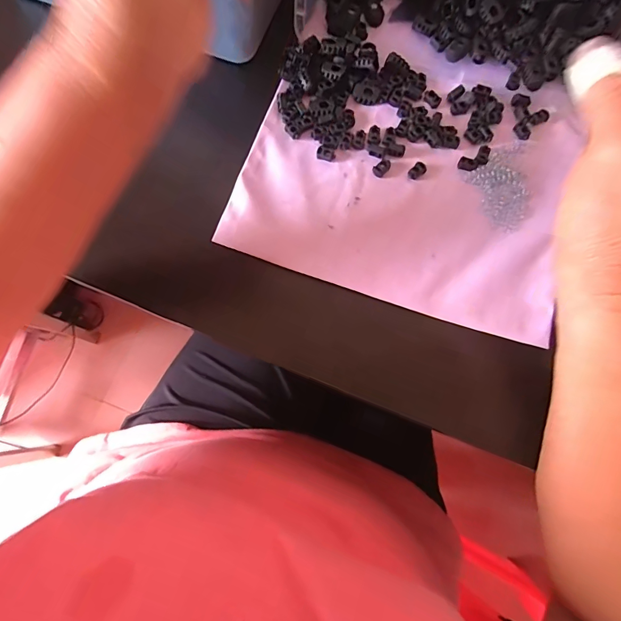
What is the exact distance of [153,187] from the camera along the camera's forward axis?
315 mm

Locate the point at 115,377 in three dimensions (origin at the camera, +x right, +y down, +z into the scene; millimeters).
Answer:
(-512, 175, 1046)

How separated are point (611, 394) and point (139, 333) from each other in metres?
1.069

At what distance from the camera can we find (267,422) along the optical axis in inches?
16.15

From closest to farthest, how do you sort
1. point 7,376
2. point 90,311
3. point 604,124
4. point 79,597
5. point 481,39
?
point 79,597 → point 604,124 → point 481,39 → point 7,376 → point 90,311

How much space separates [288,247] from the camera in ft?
0.999

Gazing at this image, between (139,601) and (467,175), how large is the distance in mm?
347

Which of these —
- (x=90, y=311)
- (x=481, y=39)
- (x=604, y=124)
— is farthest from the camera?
(x=90, y=311)

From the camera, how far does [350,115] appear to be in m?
0.338

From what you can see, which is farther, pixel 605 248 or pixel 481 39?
pixel 481 39

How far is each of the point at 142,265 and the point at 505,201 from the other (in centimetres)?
29.9

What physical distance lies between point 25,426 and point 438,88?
1.086 metres

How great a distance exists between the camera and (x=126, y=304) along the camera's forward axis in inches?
41.80

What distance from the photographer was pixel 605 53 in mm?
191

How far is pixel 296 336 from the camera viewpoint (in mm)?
401

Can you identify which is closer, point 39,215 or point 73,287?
point 39,215

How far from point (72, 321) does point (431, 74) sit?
0.990m

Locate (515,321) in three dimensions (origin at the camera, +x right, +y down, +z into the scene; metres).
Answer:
(0.154, 0.008, 0.298)

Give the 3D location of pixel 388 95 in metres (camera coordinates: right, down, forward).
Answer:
(0.067, -0.184, 0.341)

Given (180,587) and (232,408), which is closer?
(180,587)

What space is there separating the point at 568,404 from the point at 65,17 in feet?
1.032

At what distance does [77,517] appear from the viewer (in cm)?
19.4

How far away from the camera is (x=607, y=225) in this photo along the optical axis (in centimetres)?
19.0
